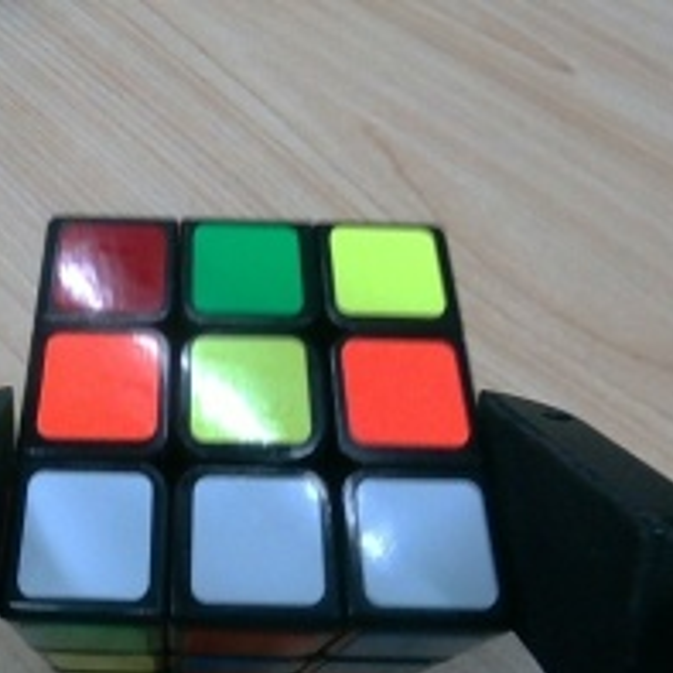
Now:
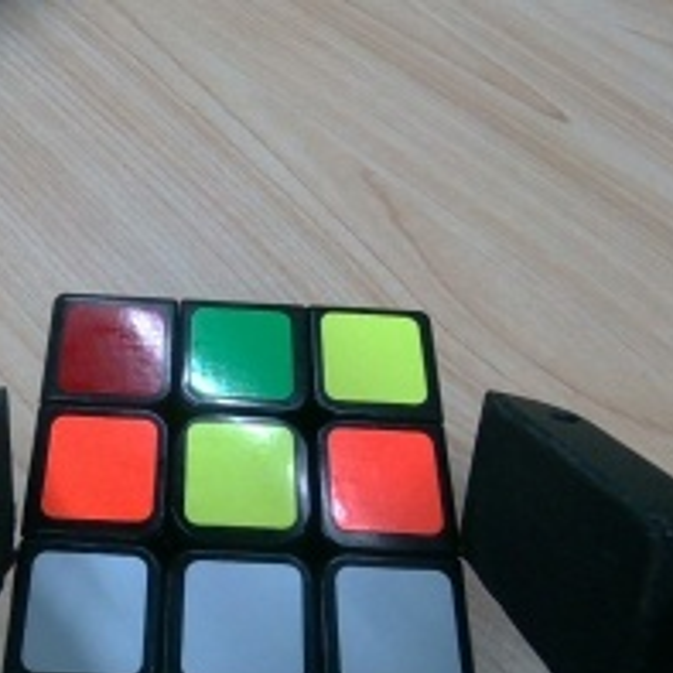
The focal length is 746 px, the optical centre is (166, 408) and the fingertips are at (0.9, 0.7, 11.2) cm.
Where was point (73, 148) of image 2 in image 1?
[66, 110]
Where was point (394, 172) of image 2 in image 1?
[397, 126]
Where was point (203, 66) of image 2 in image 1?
[198, 28]
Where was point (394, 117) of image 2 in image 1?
[395, 73]
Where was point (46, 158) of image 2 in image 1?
[39, 121]
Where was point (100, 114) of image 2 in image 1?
[94, 76]
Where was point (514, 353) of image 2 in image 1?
[528, 301]
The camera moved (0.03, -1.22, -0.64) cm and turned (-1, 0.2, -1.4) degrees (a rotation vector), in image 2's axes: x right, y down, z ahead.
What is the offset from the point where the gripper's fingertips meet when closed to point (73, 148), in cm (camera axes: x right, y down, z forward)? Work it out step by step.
In image 1: (66, 110)
Lens distortion: small
Without the rotation = (66, 110) rotated by (1, -0.2, 1.4) degrees = (70, 92)
Disparity in y = 92 − 148 = -56 px
Pixels from centre = 92 − 408 = -316 px
Depth = (focal length × move down − pixels from centre × move ahead) ÷ disparity = (746 × (-1.22) − (-316) × (-0.64)) ÷ (-56) = (-910.12 − 202.24) ÷ (-56) = -1112.36 ÷ (-56) = 19.9 cm
Right of the camera = (x − centre x) × depth ÷ focal length = (73 − 166) × 19.9 ÷ 746 = -2.5 cm
Down from the camera = (y − centre y) × depth ÷ focal length = (148 − 408) × 19.9 ÷ 746 = -6.9 cm
Offset = (right, down, depth) − fingertips = (-2.5, -6.9, 19.9) − (0.9, 0.7, 11.2) = (-3.4, -7.6, 8.7) cm
Between the fingers? no
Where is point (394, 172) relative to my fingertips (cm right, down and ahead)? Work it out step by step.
In image 1: (397, 126)
Lens distortion: small
Without the rotation = (397, 126) rotated by (1, -0.2, 1.4) degrees = (403, 117)
Disparity in y = 117 − 172 = -55 px
Pixels from centre = 117 − 408 = -291 px
Depth = (focal length × move down − pixels from centre × move ahead) ÷ disparity = (746 × (-1.22) − (-291) × (-0.64)) ÷ (-55) = (-910.12 − 186.24) ÷ (-55) = -1096.36 ÷ (-55) = 19.9 cm
Right of the camera = (x − centre x) × depth ÷ focal length = (394 − 166) × 19.9 ÷ 746 = 6.1 cm
Down from the camera = (y − centre y) × depth ÷ focal length = (172 − 408) × 19.9 ÷ 746 = -6.3 cm
Offset = (right, down, depth) − fingertips = (6.1, -6.3, 19.9) − (0.9, 0.7, 11.2) = (5.2, -7.0, 8.7) cm
Between the fingers? no
